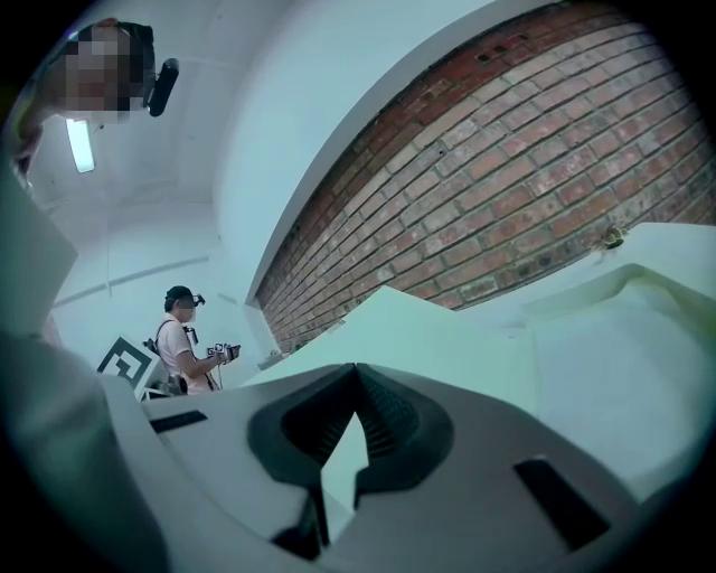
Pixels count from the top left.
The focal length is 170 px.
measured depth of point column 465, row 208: 39.8 cm.
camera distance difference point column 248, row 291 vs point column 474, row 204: 98.1 cm.
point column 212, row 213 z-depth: 175.5 cm.
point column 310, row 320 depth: 104.2 cm.
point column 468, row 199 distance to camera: 38.7 cm.
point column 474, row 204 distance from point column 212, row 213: 274.7 cm.
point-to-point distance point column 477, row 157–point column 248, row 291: 170.5 cm.
